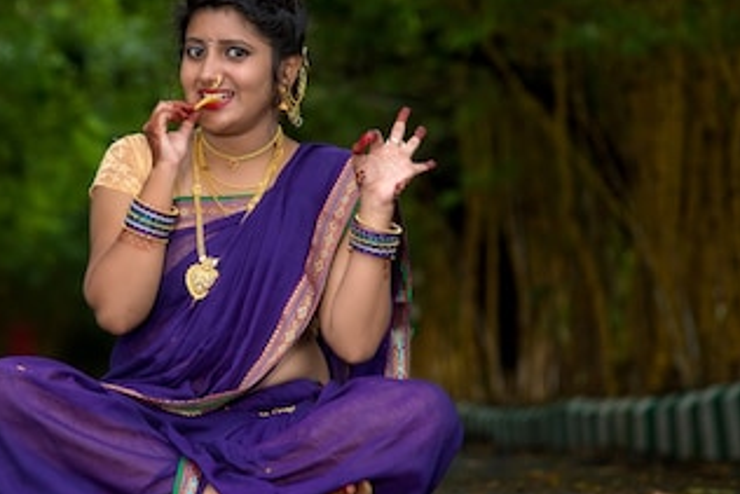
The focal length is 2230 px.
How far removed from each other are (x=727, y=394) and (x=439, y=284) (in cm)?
1391

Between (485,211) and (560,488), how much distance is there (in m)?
12.4

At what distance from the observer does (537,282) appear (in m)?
20.2

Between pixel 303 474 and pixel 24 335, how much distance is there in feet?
142

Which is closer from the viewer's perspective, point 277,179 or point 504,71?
point 277,179

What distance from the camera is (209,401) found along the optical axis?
18.0ft

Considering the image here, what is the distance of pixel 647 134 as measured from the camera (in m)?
15.0

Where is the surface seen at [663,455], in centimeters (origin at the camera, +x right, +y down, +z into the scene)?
(166, 118, 1278)

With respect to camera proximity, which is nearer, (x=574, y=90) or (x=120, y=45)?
(x=574, y=90)

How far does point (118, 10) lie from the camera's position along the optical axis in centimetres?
2099

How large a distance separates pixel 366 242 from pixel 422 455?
0.54 meters

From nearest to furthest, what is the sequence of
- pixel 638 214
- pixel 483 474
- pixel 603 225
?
pixel 483 474 → pixel 638 214 → pixel 603 225

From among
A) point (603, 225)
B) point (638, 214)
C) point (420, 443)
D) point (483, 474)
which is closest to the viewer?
point (420, 443)

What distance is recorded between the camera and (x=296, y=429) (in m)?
5.30

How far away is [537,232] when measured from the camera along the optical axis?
20329 mm

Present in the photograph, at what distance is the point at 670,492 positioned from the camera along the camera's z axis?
8.44 metres

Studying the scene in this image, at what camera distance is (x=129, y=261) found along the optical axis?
17.8 ft

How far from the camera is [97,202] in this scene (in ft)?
18.3

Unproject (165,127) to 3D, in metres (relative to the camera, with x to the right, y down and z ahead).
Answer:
(-0.50, -0.29, 5.45)

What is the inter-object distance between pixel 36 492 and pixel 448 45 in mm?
10427

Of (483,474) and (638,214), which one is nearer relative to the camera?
(483,474)

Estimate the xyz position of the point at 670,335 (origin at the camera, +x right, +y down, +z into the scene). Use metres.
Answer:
(1.93, 0.57, 14.48)

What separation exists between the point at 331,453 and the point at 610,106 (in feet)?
38.7
